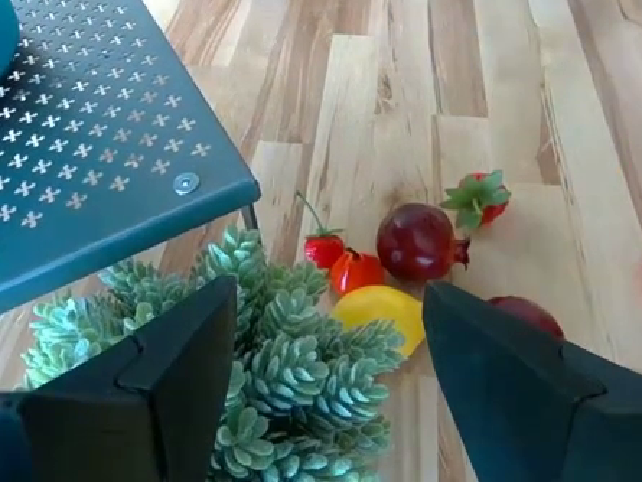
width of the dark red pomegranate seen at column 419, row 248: 2.3 inches.
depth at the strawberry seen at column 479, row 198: 12.0 inches.
